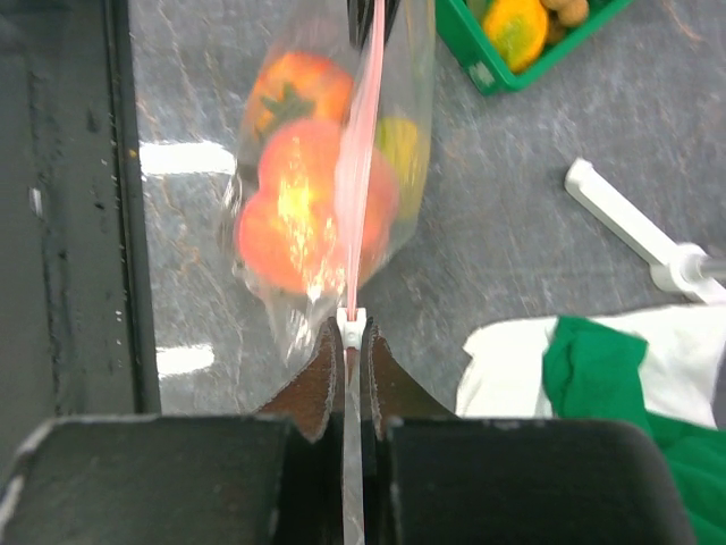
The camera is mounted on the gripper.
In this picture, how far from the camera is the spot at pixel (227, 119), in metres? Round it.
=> 0.41
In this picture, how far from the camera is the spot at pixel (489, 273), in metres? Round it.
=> 0.47
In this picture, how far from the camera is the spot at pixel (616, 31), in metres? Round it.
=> 0.51
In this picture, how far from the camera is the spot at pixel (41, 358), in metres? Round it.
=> 0.37
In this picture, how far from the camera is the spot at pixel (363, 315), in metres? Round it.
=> 0.14
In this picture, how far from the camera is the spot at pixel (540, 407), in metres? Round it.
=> 0.47
